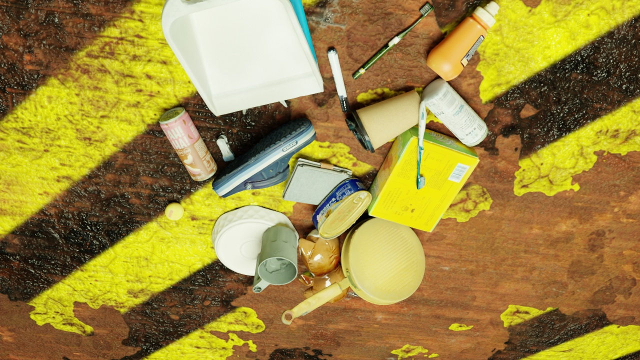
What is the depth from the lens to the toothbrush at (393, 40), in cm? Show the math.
Opposite edges: (354, 79), (431, 4)
Actual size across the line of sight ≈ 19.5 cm
Size in the image = √((431 − 354)² + (79 − 4)²) = 107 px
Focal length ≈ 460 px
Distance = focal length × actual size / size in the image = 460 × 19.5 / 107 = 83.8 cm
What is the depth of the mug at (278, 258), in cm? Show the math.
Opposite edges: (271, 227), (260, 292)
Actual size across the line of sight ≈ 14.5 cm
Size in the image = √((271 − 260)² + (292 − 227)²) = 66 px
Distance = focal length × actual size / size in the image = 460 × 14.5 / 66 = 101.1 cm
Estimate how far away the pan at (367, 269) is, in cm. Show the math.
Opposite edges: (284, 311), (420, 284)
Actual size across the line of sight ≈ 30.6 cm
Size in the image = √((420 − 284)² + (311 − 284)²) = 139 px
Distance = focal length × actual size / size in the image = 460 × 30.6 / 139 = 101.3 cm
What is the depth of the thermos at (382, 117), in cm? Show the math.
Opposite edges: (355, 136), (419, 95)
Actual size across the line of sight ≈ 14.6 cm
Size in the image = √((419 − 355)² + (136 − 95)²) = 76 px
Distance = focal length × actual size / size in the image = 460 × 14.6 / 76 = 88.4 cm
